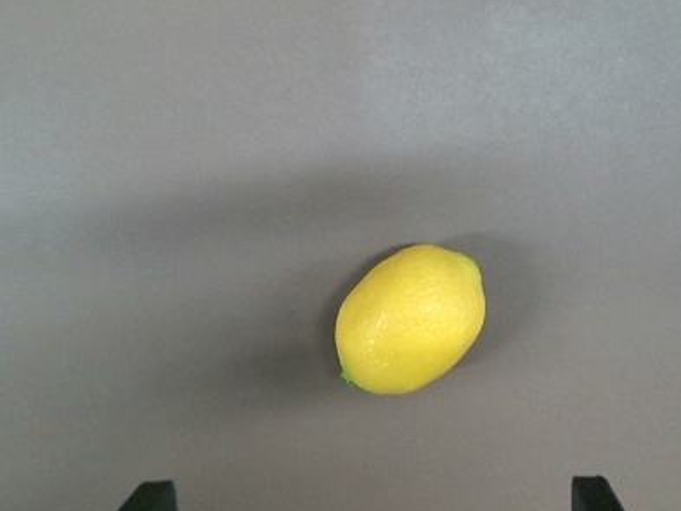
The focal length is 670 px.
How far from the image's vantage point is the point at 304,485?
409mm

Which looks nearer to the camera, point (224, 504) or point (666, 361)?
point (666, 361)

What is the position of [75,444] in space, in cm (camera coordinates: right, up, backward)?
(-15.7, -11.3, -42.3)

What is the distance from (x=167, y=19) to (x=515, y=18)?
185mm

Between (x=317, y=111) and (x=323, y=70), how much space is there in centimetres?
2.2

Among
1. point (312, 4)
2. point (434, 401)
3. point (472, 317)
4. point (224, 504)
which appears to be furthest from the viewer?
point (224, 504)

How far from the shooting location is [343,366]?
35.5 centimetres

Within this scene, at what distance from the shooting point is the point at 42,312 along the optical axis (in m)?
0.410

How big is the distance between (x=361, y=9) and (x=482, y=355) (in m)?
0.202

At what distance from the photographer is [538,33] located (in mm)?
341

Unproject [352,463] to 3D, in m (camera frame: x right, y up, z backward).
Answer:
(0.008, -0.123, -0.402)

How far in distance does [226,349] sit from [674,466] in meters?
0.272

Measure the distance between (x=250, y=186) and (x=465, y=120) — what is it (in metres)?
0.123

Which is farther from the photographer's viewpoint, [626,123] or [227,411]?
[227,411]

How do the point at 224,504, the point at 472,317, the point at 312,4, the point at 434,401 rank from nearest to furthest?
the point at 472,317 < the point at 312,4 < the point at 434,401 < the point at 224,504

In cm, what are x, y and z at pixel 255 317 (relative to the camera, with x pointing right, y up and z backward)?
(-4.7, -3.6, -39.3)

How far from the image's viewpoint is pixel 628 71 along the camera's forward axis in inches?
13.31

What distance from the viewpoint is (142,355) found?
407mm

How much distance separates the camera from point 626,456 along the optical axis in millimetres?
378

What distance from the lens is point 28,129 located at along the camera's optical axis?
1.278 feet

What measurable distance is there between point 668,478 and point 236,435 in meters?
0.257

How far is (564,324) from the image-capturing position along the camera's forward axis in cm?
36.9

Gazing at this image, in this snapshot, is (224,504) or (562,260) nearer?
(562,260)
